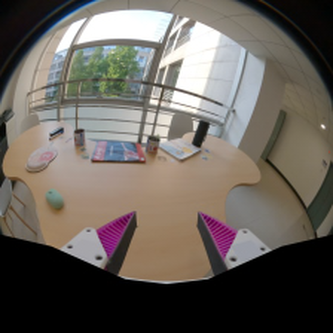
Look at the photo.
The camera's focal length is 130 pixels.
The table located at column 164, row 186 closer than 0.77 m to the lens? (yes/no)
Yes.
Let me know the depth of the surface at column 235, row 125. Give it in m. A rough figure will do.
2.1
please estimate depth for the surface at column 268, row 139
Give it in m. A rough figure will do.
2.1
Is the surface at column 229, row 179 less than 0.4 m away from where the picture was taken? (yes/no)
No.
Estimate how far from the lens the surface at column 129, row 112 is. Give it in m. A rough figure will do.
1.9
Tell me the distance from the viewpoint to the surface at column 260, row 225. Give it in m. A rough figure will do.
1.4
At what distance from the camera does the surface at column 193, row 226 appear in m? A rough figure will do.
0.4
